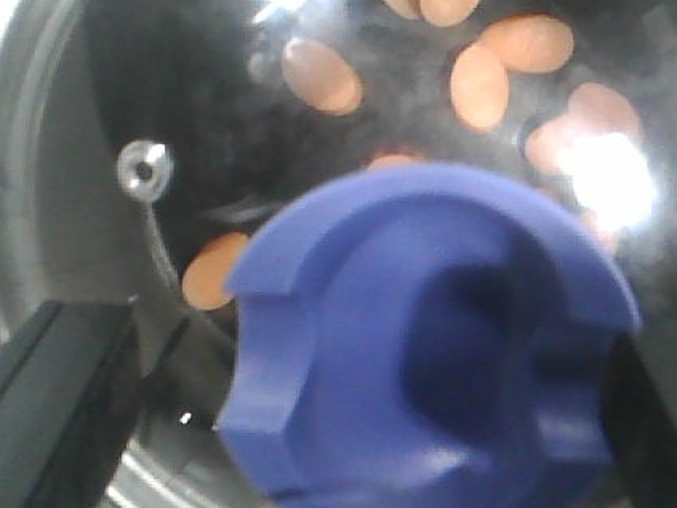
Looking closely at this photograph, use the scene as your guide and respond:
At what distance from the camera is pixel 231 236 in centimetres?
24.3

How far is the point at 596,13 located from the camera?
0.709ft

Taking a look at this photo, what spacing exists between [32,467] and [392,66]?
0.17 metres

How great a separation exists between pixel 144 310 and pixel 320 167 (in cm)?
6.7

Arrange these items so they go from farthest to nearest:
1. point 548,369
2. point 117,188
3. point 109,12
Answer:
1. point 117,188
2. point 109,12
3. point 548,369

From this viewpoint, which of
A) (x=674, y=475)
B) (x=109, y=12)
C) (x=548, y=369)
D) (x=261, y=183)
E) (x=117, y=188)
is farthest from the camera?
(x=261, y=183)

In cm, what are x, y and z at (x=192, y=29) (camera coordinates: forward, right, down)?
(22.3, -4.2, -6.4)

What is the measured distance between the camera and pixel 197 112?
0.765ft

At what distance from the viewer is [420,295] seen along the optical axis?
11.2cm

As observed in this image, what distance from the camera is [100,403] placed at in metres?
0.09

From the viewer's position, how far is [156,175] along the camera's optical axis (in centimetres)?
22.6

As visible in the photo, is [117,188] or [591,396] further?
[117,188]

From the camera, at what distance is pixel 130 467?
7.17 inches

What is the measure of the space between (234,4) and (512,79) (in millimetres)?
84

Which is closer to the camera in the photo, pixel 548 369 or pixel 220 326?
pixel 548 369

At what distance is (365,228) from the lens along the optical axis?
106 millimetres

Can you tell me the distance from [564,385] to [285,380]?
0.129ft

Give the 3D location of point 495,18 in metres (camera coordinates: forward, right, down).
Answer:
(0.222, 0.046, -0.068)

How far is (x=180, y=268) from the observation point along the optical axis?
0.806 feet

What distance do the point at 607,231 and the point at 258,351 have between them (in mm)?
155

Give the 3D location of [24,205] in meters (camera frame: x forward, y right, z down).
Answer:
(0.160, -0.063, -0.010)

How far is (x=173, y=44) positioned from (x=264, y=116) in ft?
0.11

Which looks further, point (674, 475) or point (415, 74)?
point (415, 74)
